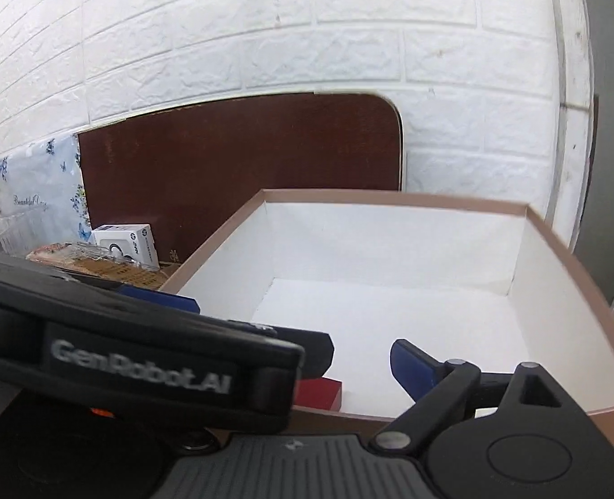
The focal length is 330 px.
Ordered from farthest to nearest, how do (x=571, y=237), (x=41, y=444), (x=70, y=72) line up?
(x=70, y=72)
(x=571, y=237)
(x=41, y=444)

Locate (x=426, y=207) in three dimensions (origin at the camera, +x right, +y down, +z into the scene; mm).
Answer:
(123, -43, 329)

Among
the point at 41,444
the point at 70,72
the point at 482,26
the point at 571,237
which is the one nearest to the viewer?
the point at 41,444

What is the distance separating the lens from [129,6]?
0.348 metres

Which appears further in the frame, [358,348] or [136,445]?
[358,348]

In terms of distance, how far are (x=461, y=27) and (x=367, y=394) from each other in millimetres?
390

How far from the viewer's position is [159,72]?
0.390 m

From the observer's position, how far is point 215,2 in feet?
1.089

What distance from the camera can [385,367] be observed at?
0.917ft

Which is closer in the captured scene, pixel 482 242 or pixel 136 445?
pixel 136 445

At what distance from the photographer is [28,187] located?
0.514m

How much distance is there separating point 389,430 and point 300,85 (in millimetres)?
382

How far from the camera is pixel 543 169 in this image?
1.069 ft

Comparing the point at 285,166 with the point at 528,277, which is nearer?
the point at 528,277

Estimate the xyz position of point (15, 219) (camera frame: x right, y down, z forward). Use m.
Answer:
(-0.695, -0.084, 0.573)

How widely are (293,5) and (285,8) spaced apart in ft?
0.034

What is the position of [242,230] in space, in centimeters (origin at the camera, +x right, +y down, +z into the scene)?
(-6.1, -1.8, 31.6)

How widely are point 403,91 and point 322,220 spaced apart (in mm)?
176

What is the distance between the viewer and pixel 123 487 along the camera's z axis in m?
0.038

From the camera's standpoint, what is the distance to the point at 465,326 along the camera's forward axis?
31.4 centimetres

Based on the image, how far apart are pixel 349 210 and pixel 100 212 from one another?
15.97 inches

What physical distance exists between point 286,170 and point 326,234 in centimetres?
8.3

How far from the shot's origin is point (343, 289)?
387 millimetres
